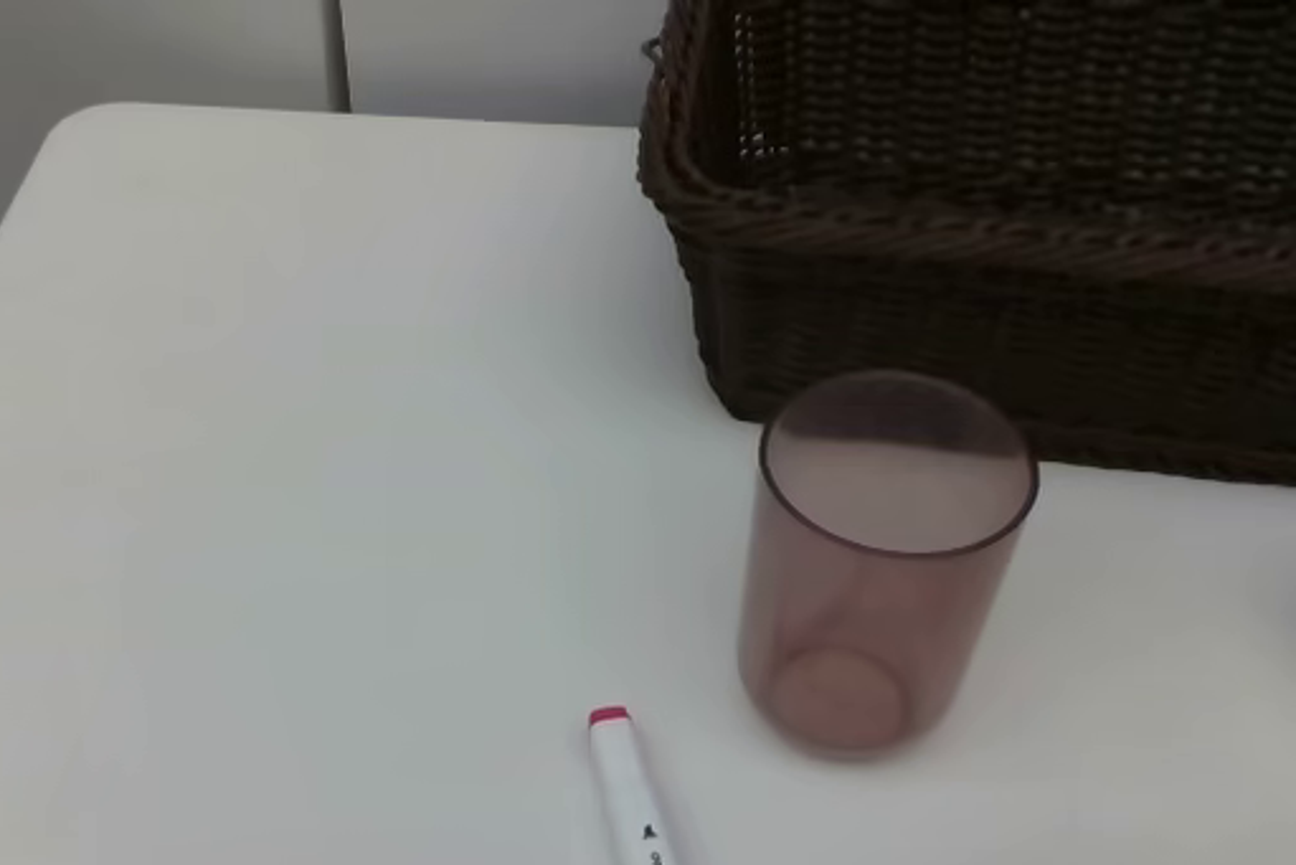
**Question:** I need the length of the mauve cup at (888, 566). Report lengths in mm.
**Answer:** 100 millimetres

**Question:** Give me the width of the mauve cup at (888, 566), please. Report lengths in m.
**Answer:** 0.059 metres

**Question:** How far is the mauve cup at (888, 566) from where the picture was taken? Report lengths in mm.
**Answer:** 343 millimetres

